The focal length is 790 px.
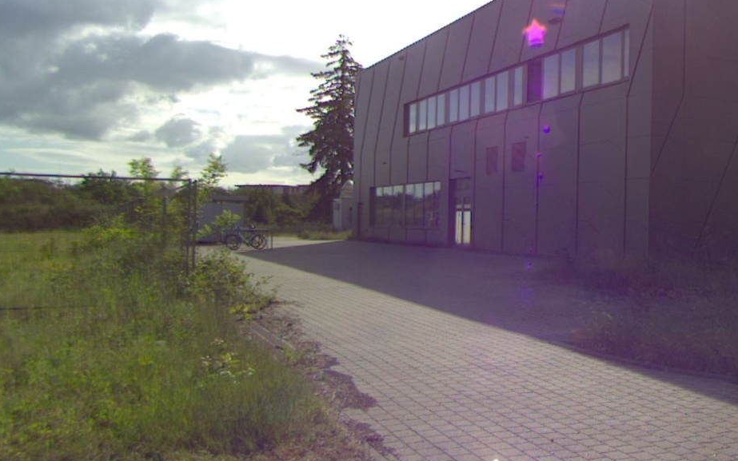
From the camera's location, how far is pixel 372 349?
8.29 metres

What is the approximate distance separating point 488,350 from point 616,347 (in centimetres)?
145

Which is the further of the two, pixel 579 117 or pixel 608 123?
pixel 579 117

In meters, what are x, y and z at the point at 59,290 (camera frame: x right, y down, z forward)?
(-4.10, 0.78, 11.86)

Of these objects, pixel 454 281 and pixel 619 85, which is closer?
pixel 454 281

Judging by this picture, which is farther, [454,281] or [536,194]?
[536,194]

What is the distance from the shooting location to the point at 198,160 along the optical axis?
16837 mm

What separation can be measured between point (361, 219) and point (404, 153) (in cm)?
741

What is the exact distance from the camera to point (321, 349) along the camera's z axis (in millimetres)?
8354

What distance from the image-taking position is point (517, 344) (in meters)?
8.59

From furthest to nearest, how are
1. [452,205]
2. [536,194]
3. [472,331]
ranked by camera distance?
[452,205], [536,194], [472,331]

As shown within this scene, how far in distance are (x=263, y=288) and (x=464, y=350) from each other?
20.3 ft

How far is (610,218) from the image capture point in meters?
23.5

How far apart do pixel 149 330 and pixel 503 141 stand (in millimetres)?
23269

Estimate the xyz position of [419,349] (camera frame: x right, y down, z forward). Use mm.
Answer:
(536, 1185, 8243)

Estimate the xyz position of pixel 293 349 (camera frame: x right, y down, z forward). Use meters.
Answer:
(-0.71, 1.14, 8.21)

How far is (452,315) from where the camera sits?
429 inches

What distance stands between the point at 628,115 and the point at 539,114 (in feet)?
17.8

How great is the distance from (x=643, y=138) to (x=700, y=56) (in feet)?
10.3

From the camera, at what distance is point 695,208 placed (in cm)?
2237

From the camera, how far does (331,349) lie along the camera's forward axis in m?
8.30

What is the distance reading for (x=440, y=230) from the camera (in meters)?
36.2

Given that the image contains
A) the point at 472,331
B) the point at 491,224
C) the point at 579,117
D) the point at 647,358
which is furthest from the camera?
the point at 491,224
